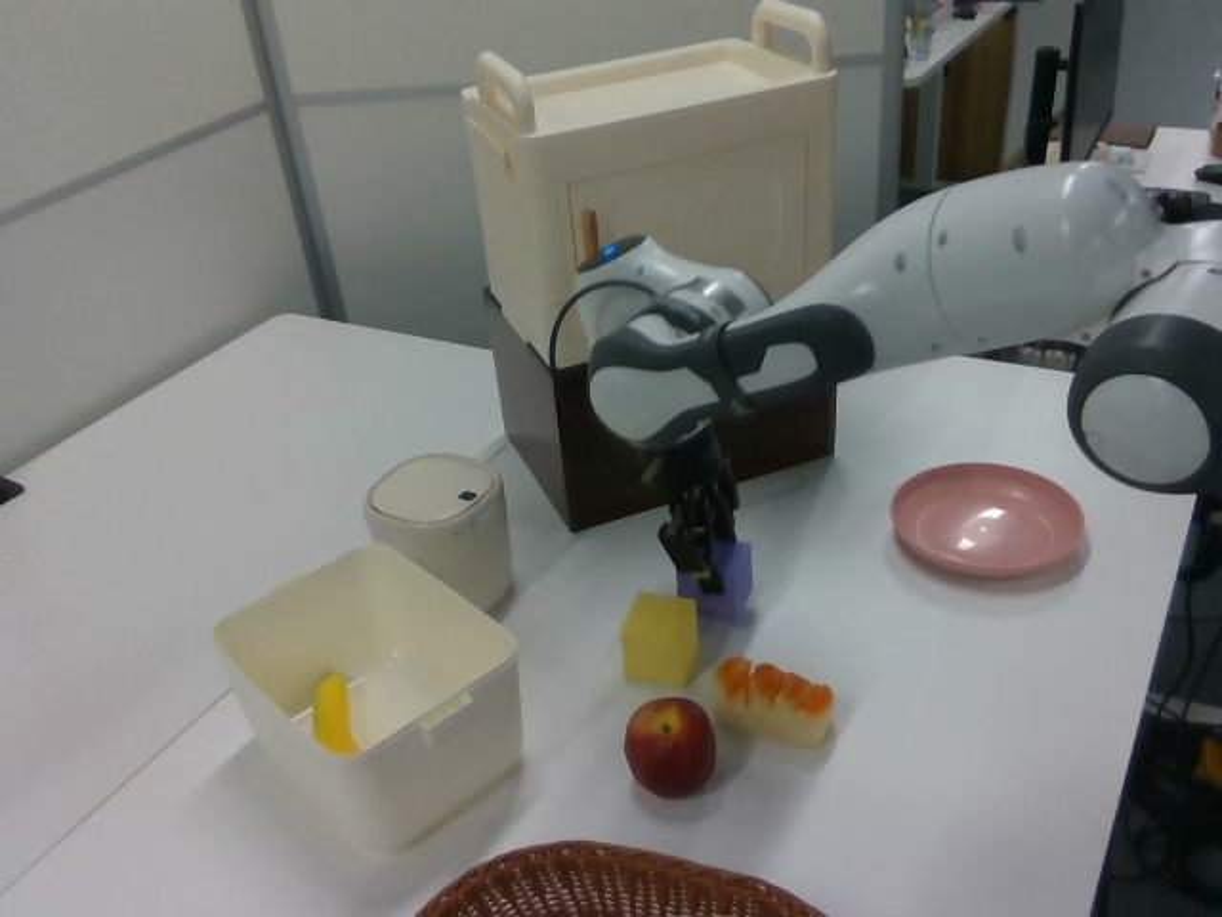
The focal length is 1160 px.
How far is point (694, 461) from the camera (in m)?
1.055
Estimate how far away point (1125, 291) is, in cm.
68.2
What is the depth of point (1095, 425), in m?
0.645
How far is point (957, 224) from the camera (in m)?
0.718
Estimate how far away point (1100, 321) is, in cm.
70.8
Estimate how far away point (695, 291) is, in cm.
92.9
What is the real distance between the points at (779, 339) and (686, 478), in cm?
29.4
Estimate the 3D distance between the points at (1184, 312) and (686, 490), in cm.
51.1
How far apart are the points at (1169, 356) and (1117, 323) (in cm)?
5.2
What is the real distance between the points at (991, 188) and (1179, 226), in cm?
11.4
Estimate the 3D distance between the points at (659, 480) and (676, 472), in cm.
2.1
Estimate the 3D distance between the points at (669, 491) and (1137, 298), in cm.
49.1
